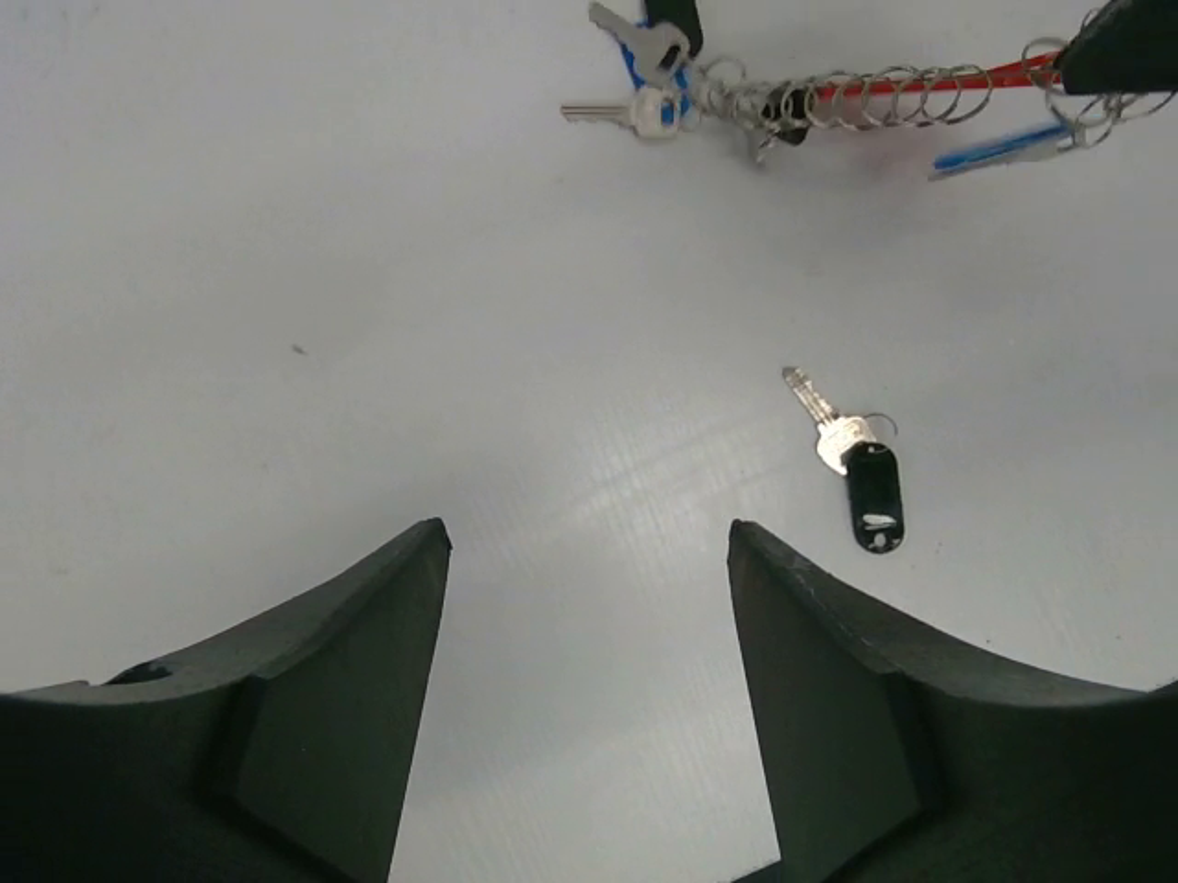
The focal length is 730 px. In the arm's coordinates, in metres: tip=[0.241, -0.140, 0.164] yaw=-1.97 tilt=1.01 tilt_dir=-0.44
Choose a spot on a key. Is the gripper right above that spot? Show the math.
Key: at (659, 46)
Going straight down, the gripper lands at: (568, 537)
Error right in the image ≈ 0.041 m
Error up in the image ≈ 0.218 m
Image right, in the arm's axes = (cos(yaw), sin(yaw)) = (cos(-1.97), sin(-1.97)) = (-0.389, -0.921)
Image up, in the arm's axes = (-sin(yaw), cos(yaw)) = (0.921, -0.389)
Move = error right × image right + error up × image up = 0.041 × (-0.389, -0.921) + 0.218 × (0.921, -0.389) = (0.185, -0.123) m
Goal = tip + move = (0.241, -0.140) + (0.185, -0.123) = (0.426, -0.263) m
Distance to move = √(0.185² + (-0.123)²) = 0.222 m
Lined up (within 0.02 m)? 0.222 ≥ 0.02, so no
